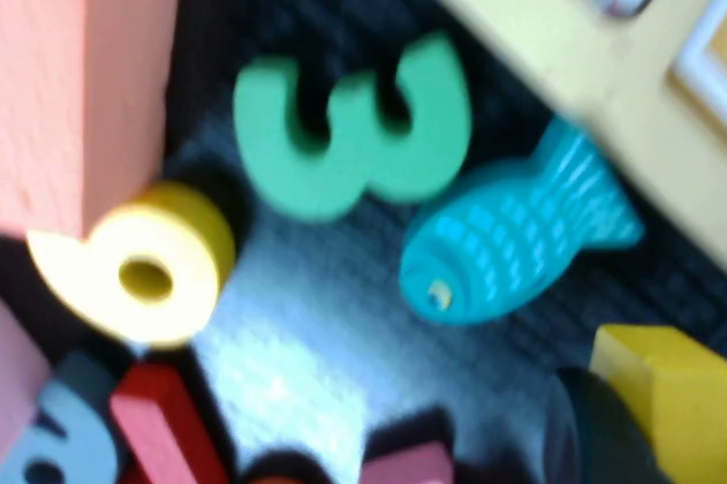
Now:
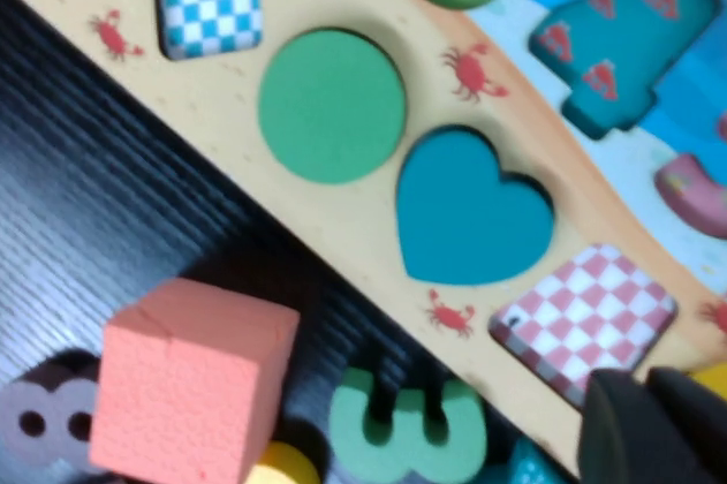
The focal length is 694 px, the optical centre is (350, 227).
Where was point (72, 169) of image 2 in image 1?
out of view
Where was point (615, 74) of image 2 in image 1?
out of view
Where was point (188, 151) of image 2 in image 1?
out of view
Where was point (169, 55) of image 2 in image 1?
out of view
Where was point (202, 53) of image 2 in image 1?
out of view
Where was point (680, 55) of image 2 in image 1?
out of view
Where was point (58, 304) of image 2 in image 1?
out of view
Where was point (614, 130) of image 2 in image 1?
out of view
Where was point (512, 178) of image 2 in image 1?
out of view
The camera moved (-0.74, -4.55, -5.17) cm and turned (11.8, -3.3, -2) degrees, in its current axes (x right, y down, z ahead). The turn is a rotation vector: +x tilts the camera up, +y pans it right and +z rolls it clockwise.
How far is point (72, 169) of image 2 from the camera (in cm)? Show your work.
Match in image 1: out of view, so can't triangulate
Depth ~ 16.7 cm
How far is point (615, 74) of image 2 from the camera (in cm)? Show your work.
Match in image 1: out of view, so can't triangulate
Depth ~ 13.6 cm
